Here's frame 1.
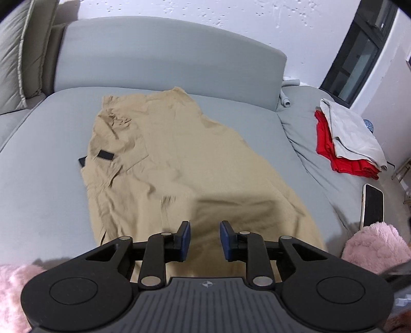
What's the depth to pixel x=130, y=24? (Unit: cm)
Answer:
43.0 centimetres
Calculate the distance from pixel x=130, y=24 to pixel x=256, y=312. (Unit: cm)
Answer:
72.1 centimetres
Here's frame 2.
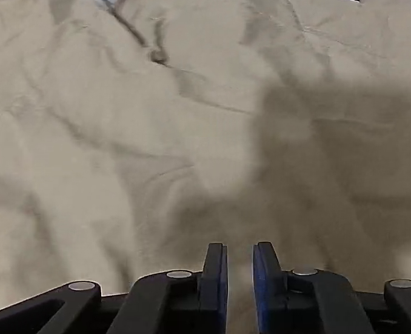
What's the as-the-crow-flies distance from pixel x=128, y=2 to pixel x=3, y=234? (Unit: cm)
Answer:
21.5 centimetres
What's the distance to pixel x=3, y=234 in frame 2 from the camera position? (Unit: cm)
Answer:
20.9 centimetres
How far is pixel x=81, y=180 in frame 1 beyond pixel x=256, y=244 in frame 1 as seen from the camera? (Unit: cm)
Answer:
17.5 centimetres
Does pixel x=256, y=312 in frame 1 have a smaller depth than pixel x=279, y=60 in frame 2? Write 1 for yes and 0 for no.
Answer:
1
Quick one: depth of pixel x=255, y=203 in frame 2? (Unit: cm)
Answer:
21.3 centimetres
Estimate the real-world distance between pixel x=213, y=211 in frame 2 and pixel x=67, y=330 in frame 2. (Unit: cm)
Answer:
13.8 centimetres
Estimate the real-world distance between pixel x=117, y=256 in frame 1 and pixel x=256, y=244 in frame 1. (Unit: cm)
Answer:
6.8 centimetres
